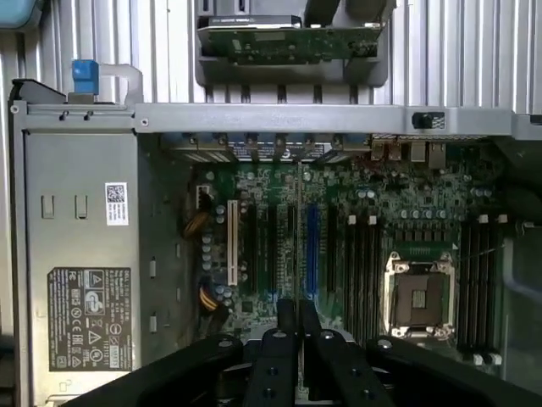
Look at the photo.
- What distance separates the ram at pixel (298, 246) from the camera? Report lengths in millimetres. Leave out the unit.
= 349
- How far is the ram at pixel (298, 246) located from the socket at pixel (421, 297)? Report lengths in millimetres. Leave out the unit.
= 143
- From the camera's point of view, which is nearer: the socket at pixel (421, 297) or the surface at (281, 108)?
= surface at (281, 108)
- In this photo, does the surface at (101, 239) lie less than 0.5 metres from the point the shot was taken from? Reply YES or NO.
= YES
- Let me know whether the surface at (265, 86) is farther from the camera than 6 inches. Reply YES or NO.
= YES
